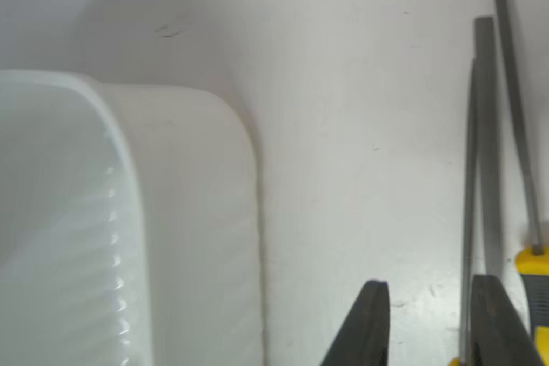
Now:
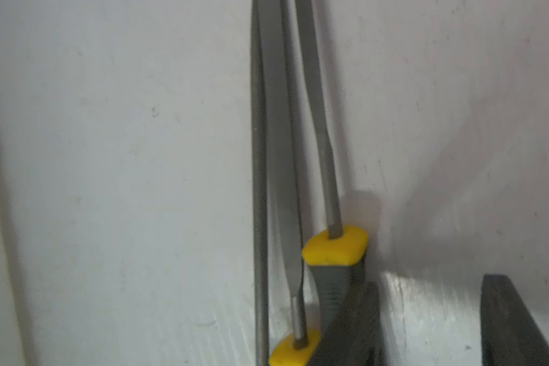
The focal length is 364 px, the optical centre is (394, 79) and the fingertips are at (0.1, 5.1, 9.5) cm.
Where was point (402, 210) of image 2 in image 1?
out of view
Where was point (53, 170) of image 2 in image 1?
[297, 179]
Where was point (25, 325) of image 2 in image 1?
[264, 286]
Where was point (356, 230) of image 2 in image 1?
out of view
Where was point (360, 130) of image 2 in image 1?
out of view
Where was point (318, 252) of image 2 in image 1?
[530, 263]
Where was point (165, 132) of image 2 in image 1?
[385, 160]
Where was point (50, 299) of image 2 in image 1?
[282, 270]
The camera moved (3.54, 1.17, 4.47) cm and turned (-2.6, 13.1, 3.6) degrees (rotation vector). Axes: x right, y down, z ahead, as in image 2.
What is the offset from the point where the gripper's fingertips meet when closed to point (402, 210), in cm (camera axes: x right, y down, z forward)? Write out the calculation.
Match in image 1: out of view, so can't triangulate
Depth ≈ 10.1 cm
Right of the camera ≈ 0.2 cm
Down from the camera ≈ 3.4 cm
Offset = (right, down, depth) − fingertips = (0.2, 3.4, 10.1) − (0.1, 5.1, 9.5) = (0.1, -1.7, 0.6) cm
Would closing now pinch that exact spot? maybe
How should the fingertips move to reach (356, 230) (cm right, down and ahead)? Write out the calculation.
Match in image 1: out of view, so can't triangulate
Depth ≈ 10.2 cm
Right of the camera ≈ -1.1 cm
Down from the camera ≈ 4.0 cm
Offset = (right, down, depth) − fingertips = (-1.1, 4.0, 10.2) − (0.1, 5.1, 9.5) = (-1.2, -1.1, 0.7) cm
Would closing now pinch that exact spot? maybe
